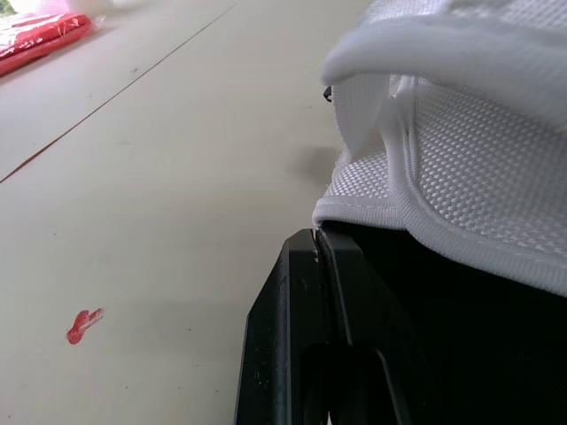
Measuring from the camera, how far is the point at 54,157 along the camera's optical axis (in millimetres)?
201

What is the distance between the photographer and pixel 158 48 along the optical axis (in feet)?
1.031

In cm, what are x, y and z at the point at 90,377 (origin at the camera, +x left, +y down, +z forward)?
(5.7, 4.8, 10.1)

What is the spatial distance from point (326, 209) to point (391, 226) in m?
0.019

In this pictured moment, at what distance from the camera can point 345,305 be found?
0.061 meters

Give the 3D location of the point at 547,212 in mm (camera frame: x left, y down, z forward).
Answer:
(-50, 0, 65)

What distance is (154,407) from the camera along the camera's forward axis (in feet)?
0.300

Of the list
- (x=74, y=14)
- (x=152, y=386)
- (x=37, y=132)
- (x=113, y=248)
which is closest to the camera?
(x=152, y=386)

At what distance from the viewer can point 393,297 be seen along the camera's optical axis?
66 mm

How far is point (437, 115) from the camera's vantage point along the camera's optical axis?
3.27 inches

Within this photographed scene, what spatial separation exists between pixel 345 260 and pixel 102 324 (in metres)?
0.088

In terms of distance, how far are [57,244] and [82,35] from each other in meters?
0.332

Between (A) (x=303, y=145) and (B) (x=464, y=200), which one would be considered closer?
(B) (x=464, y=200)

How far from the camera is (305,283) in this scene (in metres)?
0.065

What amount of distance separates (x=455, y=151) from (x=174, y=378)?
93 mm

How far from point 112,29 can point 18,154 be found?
247 millimetres

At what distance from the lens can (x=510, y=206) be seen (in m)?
0.068

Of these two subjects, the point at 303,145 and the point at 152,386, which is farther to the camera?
the point at 303,145

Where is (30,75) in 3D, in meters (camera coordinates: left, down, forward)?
(0.236, -0.127, 0.320)

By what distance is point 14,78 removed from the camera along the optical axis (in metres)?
0.320

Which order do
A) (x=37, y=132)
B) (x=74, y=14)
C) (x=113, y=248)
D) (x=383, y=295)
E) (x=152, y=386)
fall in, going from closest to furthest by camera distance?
(x=383, y=295), (x=152, y=386), (x=113, y=248), (x=37, y=132), (x=74, y=14)

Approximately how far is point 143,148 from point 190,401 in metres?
0.138

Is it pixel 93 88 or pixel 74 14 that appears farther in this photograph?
pixel 74 14
